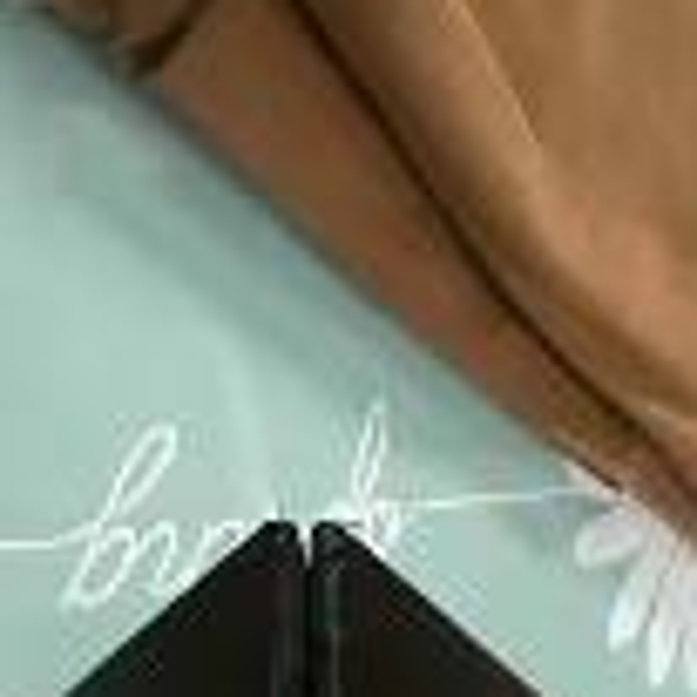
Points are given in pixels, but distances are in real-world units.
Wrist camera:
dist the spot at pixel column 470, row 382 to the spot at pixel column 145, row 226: 10.4 cm
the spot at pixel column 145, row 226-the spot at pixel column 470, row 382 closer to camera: The spot at pixel column 145, row 226
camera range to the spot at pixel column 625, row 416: 41.7 cm
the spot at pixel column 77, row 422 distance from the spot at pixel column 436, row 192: 10.0 cm
